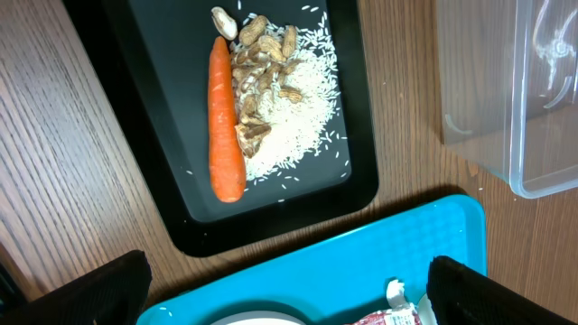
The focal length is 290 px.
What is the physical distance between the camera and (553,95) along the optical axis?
31.7 cm

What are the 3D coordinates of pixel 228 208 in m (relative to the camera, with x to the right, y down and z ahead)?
(-0.061, 0.045, 0.288)

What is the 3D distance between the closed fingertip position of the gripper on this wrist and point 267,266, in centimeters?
23.7

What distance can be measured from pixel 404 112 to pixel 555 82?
17.6 centimetres

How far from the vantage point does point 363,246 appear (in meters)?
0.338

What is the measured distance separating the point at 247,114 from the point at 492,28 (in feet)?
0.607

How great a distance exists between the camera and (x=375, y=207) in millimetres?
324

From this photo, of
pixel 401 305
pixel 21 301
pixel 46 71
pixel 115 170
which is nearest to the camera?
pixel 46 71

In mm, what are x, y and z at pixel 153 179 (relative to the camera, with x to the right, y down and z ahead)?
(-113, 13, 242)

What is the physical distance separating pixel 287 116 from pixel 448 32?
6.25 inches

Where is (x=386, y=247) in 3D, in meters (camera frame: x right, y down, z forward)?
(0.113, 0.100, 0.346)

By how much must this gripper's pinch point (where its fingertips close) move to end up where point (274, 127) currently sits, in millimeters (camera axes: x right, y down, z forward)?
(-13, -64, 154)

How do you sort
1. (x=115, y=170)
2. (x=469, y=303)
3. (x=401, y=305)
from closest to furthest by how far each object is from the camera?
(x=469, y=303)
(x=115, y=170)
(x=401, y=305)

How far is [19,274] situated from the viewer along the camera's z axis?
27.1 centimetres

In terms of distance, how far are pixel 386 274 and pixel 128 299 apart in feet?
1.106

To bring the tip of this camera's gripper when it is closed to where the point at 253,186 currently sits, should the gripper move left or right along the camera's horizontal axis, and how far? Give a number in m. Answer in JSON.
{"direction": "left", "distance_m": 0.035}

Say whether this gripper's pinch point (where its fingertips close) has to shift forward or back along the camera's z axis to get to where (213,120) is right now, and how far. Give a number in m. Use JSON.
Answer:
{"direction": "forward", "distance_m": 0.140}

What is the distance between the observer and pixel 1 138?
0.231 meters

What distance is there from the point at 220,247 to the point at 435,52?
271 mm

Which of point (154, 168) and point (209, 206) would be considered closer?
point (154, 168)

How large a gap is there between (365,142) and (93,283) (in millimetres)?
232

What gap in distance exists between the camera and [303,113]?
259 millimetres

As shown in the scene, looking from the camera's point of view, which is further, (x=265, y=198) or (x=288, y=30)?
(x=265, y=198)

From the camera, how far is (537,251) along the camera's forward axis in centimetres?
40.6

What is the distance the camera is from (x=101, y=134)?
244 millimetres

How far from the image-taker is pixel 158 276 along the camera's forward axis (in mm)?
300

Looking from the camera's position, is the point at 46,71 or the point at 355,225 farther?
the point at 355,225
